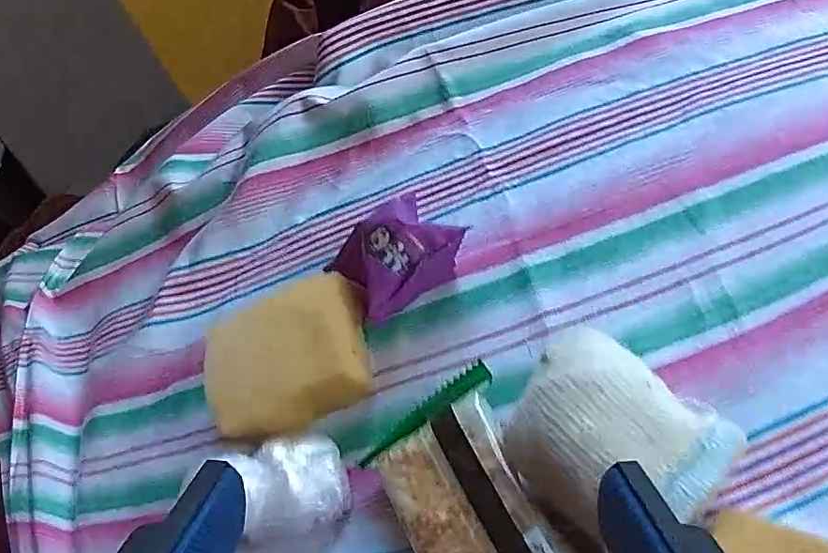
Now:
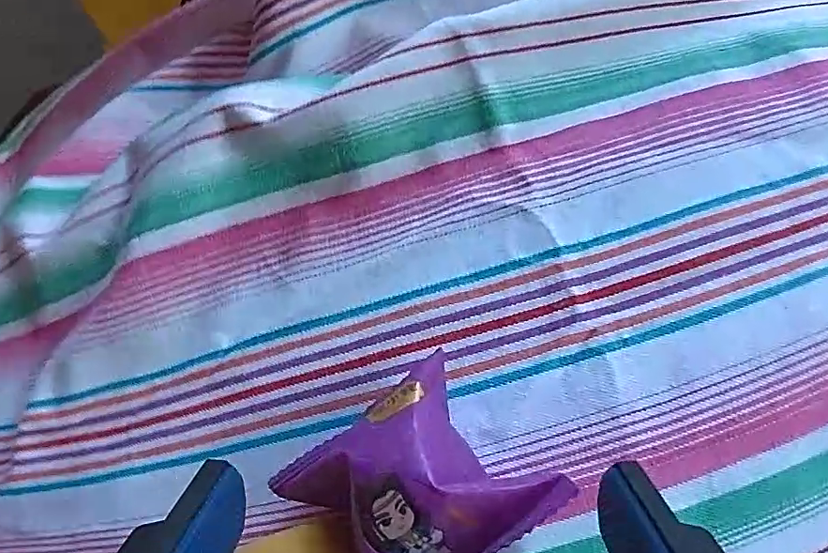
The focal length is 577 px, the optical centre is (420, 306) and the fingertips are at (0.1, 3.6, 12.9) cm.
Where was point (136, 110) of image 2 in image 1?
[239, 114]
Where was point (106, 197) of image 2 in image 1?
[228, 156]
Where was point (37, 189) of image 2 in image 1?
[177, 160]
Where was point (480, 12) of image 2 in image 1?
[445, 39]
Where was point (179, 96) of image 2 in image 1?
[270, 103]
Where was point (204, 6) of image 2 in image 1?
[282, 55]
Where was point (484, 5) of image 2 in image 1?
[448, 35]
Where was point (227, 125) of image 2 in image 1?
[303, 107]
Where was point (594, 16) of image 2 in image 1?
[514, 33]
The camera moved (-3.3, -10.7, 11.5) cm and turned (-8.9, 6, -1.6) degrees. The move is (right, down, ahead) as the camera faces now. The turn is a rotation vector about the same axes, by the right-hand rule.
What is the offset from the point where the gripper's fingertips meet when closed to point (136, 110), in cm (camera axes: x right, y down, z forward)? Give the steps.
Same point in image 1: (239, 114)
Lens distortion: significant, but it mostly cancels in the depth
Without the rotation = (239, 114) rotated by (8.9, -6, 1.6) degrees = (162, -9)
Shift in y = -9 - 110 = -119 px
Pixels from centre = -9 - 306 = -315 px
Depth = (focal length * move down - pixels from centre * move ahead) / shift = (577 * (-10.7) - (-315) * 11.5) / (-119) = (-6173.9 - (-3622.5)) / (-119) = -2551.4 / (-119) = 21.4 cm
Right of the camera ~ -12.1 cm
Down from the camera ~ -8.4 cm
From the fingertips = (right, down, depth) - fingertips = (-12.1, -8.4, 21.4) - (0.1, 3.6, 12.9) = (-12.2, -12.0, 8.5) cm
Is that point where the fingertips would close? no
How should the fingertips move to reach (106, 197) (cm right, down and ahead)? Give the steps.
Same point in image 1: (228, 156)
Lens distortion: significant, but it mostly cancels in the depth
Without the rotation = (228, 156) rotated by (8.9, -6, 1.6) degrees = (151, 39)
Shift in y = 39 - 197 = -158 px
Pixels from centre = 39 - 306 = -267 px
Depth = (focal length * move down - pixels from centre * move ahead) / shift = (577 * (-10.7) - (-267) * 11.5) / (-158) = (-6173.9 - (-3070.5)) / (-158) = -3103.4 / (-158) = 19.6 cm
Right of the camera ~ -12.1 cm
Down from the camera ~ -4.2 cm
From the fingertips = (right, down, depth) - fingertips = (-12.1, -4.2, 19.6) - (0.1, 3.6, 12.9) = (-12.2, -7.8, 6.7) cm
Is that point where the fingertips would close? no
